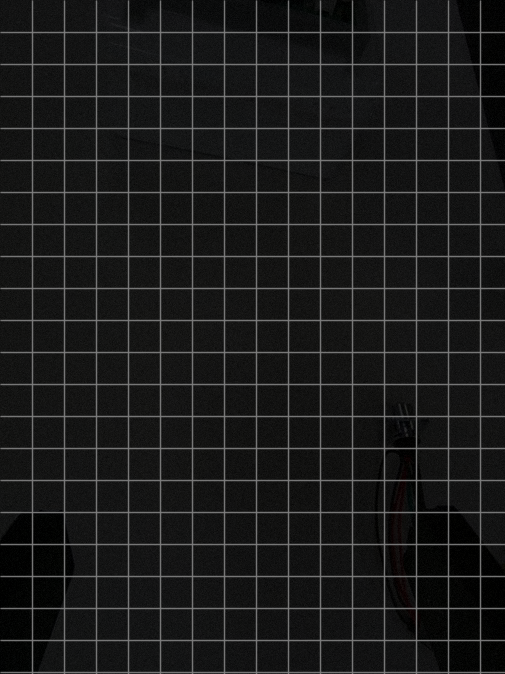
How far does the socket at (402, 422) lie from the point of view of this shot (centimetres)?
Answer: 33.2 cm.
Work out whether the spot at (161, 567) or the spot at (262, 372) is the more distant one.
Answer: The spot at (262, 372).
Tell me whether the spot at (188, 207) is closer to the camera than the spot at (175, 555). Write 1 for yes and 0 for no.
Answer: 0
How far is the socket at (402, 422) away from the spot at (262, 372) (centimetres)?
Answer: 12.0 cm.
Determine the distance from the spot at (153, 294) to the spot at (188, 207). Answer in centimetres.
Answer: 10.1 cm.
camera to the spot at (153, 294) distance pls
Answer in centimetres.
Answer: 35.3 cm.
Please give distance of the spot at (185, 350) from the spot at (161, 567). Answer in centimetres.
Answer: 15.8 cm.
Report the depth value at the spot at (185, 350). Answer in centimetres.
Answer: 33.9 cm.
